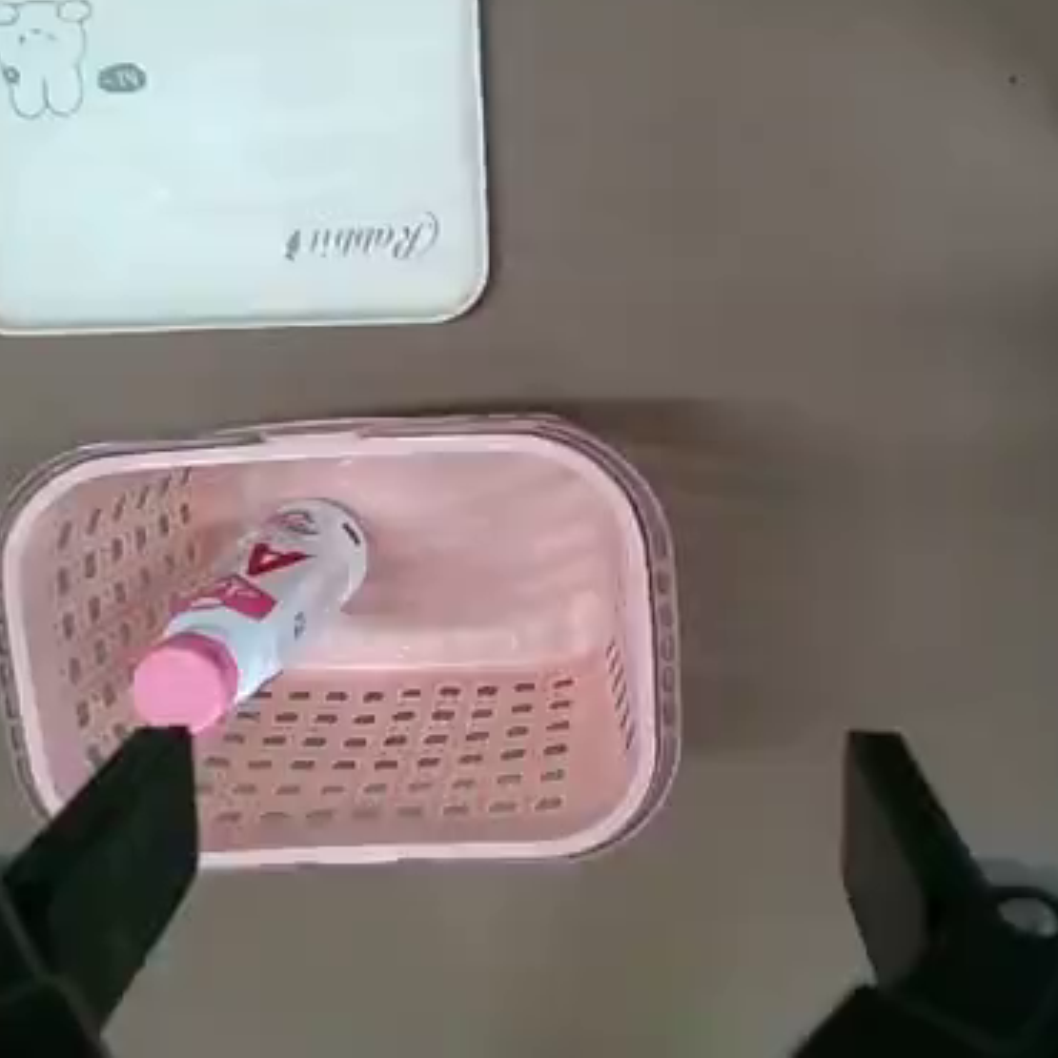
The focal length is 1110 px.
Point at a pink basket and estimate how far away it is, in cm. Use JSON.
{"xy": [487, 701], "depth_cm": 61.9}
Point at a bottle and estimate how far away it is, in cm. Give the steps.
Pixel: (290, 573)
Opposite edges: (209, 584), (292, 659)
Size in the image = sqrt((292 - 209)^2 + (659 - 584)^2) = 112 px
Actual size: about 5.1 cm
Distance = focal length * actual size / size in the image = 1110 * 5.1 / 112 = 50.5 cm
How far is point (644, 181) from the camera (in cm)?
61.5
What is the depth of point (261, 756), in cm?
58.1
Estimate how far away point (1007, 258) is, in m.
0.61
